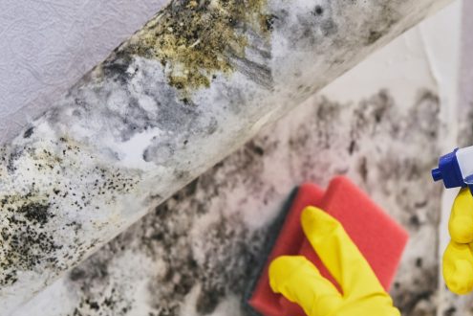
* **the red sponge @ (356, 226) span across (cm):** 8.3
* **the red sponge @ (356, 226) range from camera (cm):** 56.5
